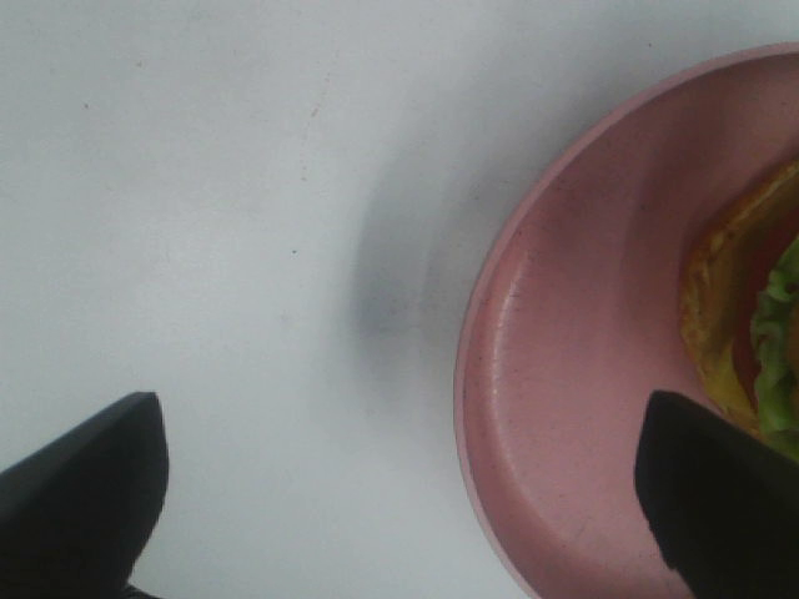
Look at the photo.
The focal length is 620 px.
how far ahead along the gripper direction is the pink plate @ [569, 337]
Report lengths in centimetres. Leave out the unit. 9.8
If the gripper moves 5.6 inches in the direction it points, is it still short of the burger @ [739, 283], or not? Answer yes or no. no
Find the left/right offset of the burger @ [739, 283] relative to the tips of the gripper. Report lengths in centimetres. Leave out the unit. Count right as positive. 10.1
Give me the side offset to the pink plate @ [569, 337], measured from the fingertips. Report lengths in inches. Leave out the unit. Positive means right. 2.5
